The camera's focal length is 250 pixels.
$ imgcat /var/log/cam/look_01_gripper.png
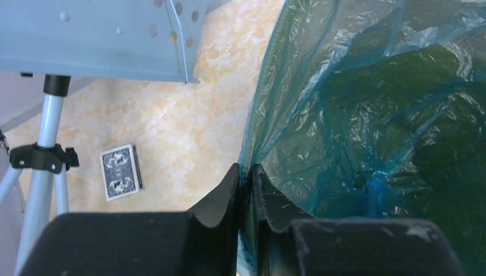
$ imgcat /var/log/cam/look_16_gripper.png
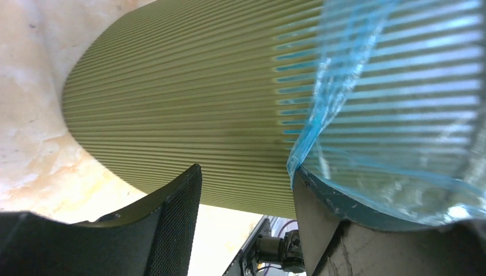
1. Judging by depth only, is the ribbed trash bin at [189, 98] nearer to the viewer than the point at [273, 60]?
Nope.
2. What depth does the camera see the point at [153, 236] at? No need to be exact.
7 cm.
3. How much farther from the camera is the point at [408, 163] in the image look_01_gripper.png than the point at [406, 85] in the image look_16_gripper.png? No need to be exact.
16 cm.
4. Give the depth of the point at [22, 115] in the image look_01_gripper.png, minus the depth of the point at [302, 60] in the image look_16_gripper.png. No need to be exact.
40 cm.
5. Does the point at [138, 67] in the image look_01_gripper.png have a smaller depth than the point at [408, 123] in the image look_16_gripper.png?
Nope.
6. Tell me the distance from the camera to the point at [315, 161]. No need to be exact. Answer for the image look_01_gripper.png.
22 cm.
